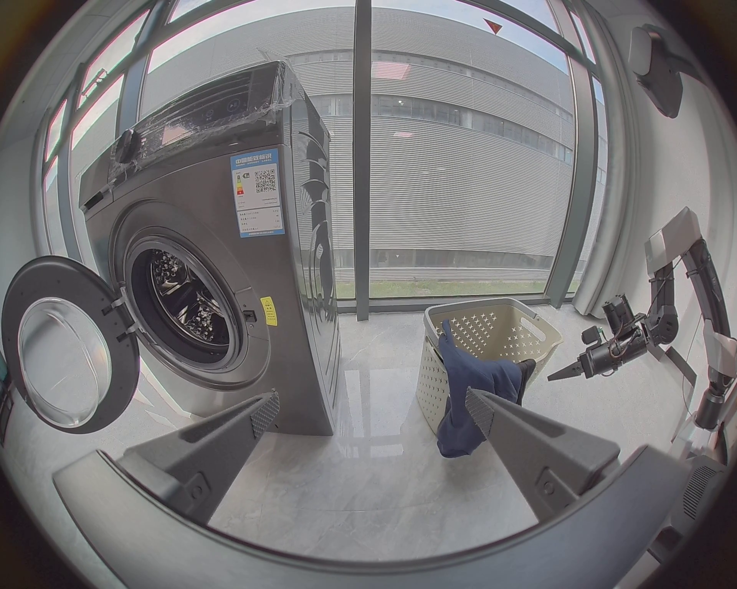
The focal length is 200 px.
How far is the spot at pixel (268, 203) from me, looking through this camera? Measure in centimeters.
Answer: 22.4
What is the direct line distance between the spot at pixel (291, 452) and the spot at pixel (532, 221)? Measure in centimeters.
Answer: 170.8
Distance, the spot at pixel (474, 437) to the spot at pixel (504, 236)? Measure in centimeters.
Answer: 117.0
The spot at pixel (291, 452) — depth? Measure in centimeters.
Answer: 47.8
